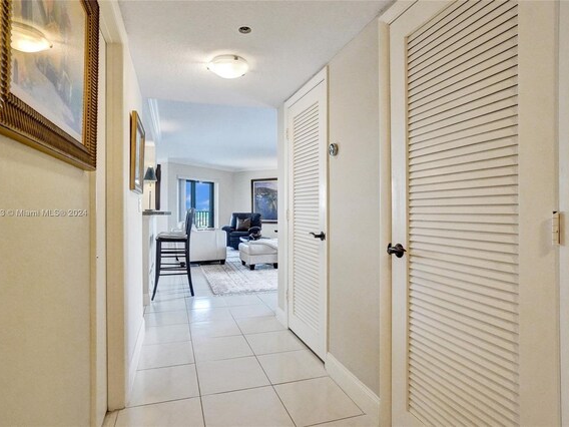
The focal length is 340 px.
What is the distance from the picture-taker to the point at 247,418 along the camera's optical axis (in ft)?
5.81

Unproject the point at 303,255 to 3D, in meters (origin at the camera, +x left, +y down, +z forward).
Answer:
(-0.15, 0.35, 2.81)

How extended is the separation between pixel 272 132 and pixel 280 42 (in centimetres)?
374

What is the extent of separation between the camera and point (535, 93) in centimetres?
98

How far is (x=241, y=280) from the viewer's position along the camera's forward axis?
5.03 meters

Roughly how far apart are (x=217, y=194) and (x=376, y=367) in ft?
28.8

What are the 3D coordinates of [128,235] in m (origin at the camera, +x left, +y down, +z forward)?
(0.97, 0.13, 2.09)

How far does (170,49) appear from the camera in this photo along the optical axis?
2128mm

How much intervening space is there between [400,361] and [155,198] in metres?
5.53

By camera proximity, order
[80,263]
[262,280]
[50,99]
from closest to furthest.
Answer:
[50,99]
[80,263]
[262,280]

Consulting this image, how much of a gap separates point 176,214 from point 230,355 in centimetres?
681

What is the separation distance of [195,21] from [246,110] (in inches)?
105

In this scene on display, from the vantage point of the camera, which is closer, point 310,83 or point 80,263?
point 80,263

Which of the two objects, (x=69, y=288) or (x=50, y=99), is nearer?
(x=50, y=99)

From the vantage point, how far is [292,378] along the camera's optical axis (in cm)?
220

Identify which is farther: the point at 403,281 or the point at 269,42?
the point at 269,42

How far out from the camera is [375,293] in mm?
1795

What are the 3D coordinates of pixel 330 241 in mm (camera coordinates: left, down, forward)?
(-313, 190, 2337)

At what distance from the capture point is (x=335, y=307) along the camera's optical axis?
7.41 ft

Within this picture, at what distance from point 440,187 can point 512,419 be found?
0.80 m

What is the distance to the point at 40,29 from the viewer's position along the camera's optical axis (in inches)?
30.4

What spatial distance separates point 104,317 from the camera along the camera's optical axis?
1.74 meters

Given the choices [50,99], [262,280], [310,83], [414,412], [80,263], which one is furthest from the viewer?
[262,280]
